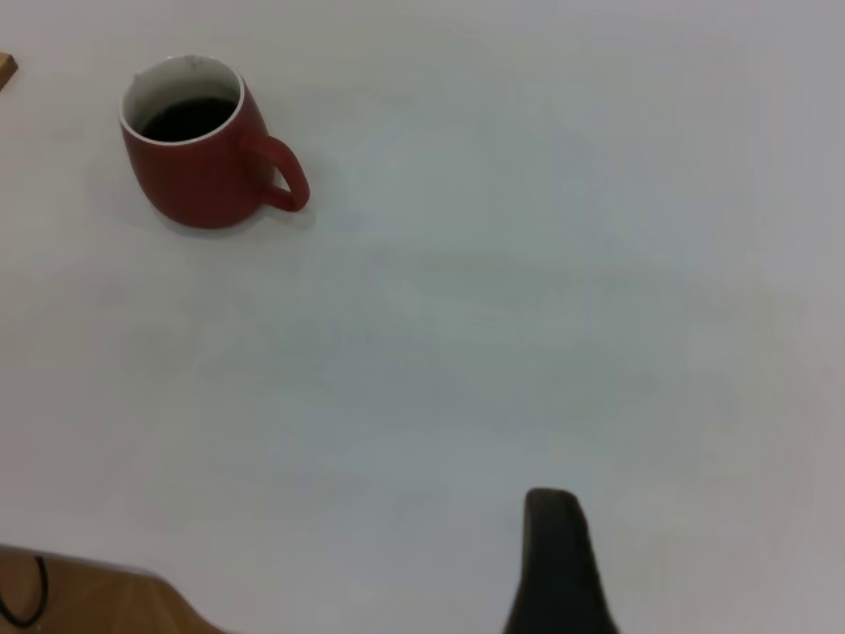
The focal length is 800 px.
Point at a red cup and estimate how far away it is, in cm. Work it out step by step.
Location: (198, 172)
Edges: (144, 192), (261, 114)
Apparent size = √((261 − 144)² + (192 − 114)²) = 141 px
True size ≈ 9.7 cm
Distance = focal length × true size ÷ apparent size = 800 × 9.7 ÷ 141 = 55.0 cm
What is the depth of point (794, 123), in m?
0.63
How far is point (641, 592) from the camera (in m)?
0.46
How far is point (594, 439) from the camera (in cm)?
50.1
